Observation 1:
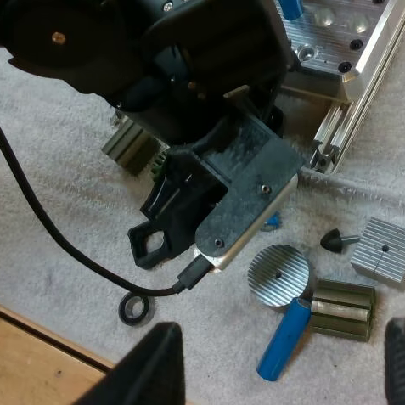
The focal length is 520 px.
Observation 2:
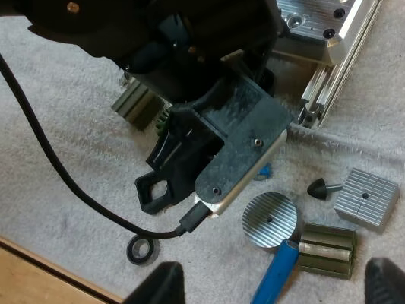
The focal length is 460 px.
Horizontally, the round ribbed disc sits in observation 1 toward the right.
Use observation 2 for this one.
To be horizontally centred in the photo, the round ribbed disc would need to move left.
